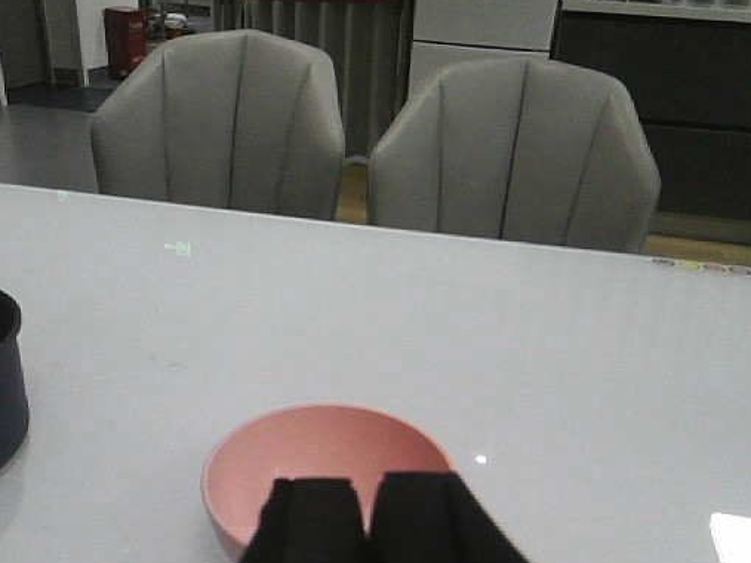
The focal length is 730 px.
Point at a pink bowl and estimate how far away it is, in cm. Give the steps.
Position in the image: (351, 443)
Edge pixels: (203, 498), (431, 439)
Size in pixels = sqrt((431 - 203)**2 + (498 - 439)**2) = 236 px
Real size ~ 13.4 cm
Distance from the camera = focal length * real size / size in pixels = 730 * 13.4 / 236 = 41.4 cm
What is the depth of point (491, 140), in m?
1.313
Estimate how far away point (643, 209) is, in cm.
117.6
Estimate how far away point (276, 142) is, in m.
1.389
